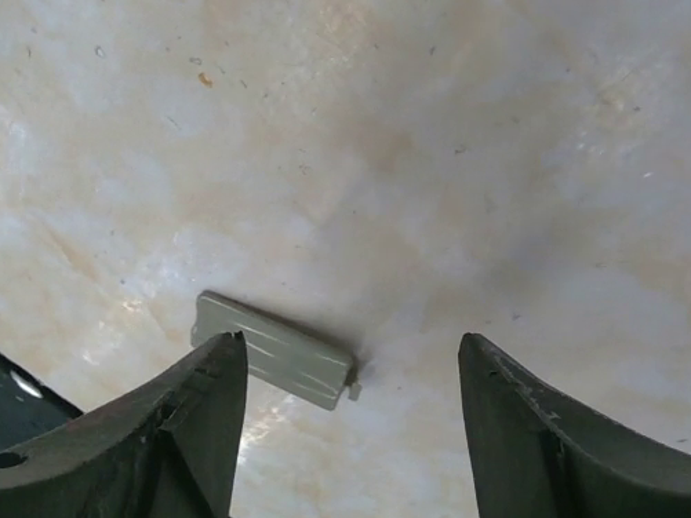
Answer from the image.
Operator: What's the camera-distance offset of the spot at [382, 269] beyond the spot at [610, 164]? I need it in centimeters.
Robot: roughly 2.9 cm
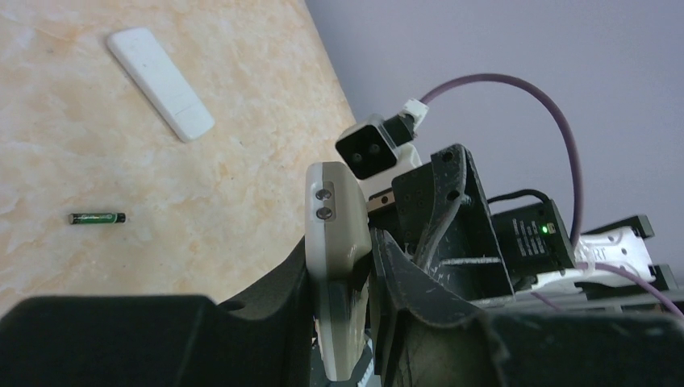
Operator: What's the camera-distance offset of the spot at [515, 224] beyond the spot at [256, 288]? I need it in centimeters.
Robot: roughly 17.9 cm
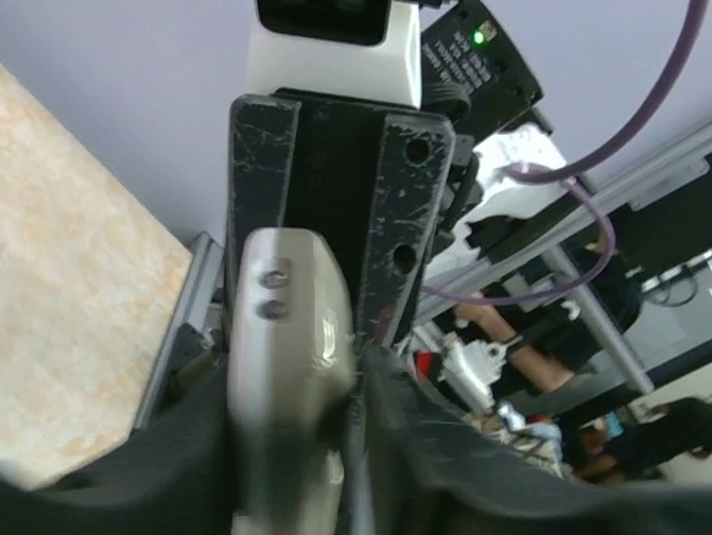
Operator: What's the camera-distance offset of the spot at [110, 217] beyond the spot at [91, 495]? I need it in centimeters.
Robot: roughly 65.7 cm
